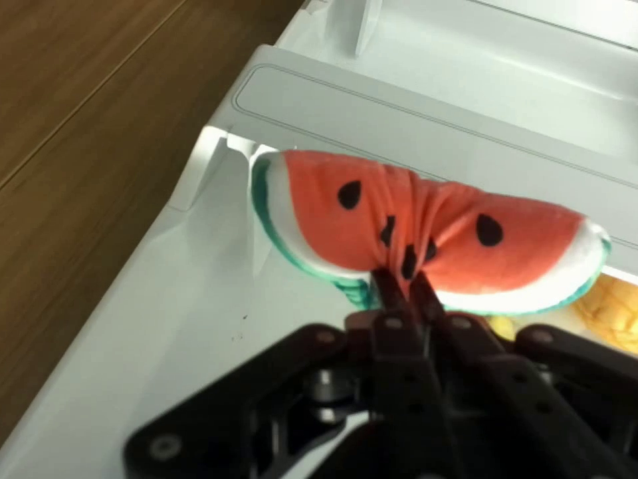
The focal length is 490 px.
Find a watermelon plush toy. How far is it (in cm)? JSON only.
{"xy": [424, 213], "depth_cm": 16.6}
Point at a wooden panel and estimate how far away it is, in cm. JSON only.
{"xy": [10, 153], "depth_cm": 63.6}
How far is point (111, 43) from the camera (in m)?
0.788
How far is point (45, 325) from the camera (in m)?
0.514
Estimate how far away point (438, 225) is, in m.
0.165
